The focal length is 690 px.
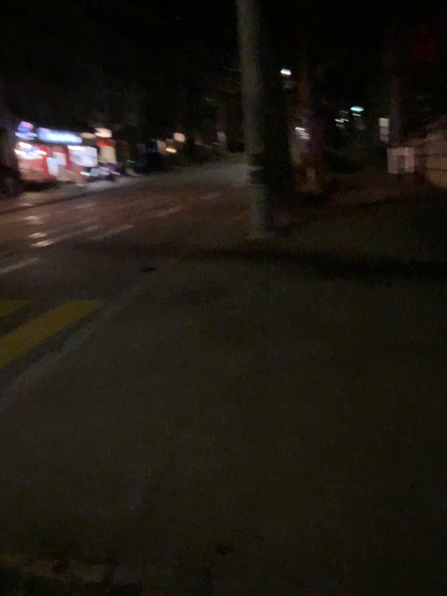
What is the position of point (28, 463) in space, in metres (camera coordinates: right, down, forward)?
(-1.09, 0.93, 3.85)

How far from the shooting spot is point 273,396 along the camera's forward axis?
443 centimetres

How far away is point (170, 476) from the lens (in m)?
3.38

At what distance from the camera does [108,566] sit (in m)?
2.59

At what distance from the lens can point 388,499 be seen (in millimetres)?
2918

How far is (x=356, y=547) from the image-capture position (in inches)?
102

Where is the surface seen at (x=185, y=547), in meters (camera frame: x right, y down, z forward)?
(-0.15, 0.99, 2.70)

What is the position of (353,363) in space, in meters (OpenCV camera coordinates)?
(0.94, 0.48, 4.92)

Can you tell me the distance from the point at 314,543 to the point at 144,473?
111cm

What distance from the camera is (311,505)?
2.95 m

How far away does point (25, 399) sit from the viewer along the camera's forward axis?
16.3 feet

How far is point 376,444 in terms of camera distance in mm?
3514

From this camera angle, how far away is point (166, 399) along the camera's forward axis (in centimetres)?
456
